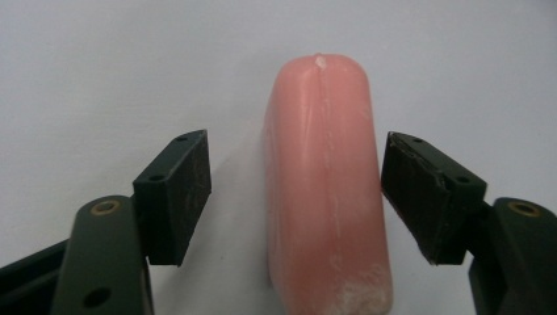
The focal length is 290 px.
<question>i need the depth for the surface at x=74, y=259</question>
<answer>That's 5.4 centimeters.</answer>
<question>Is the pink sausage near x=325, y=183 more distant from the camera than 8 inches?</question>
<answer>No.</answer>
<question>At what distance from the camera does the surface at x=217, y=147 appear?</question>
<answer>Approximately 13.0 centimeters.</answer>
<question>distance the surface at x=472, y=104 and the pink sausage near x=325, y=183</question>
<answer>Around 12.4 centimeters.</answer>
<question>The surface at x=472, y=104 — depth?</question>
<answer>Looks like 15.4 centimeters.</answer>
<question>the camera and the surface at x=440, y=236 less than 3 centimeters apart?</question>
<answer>No.</answer>
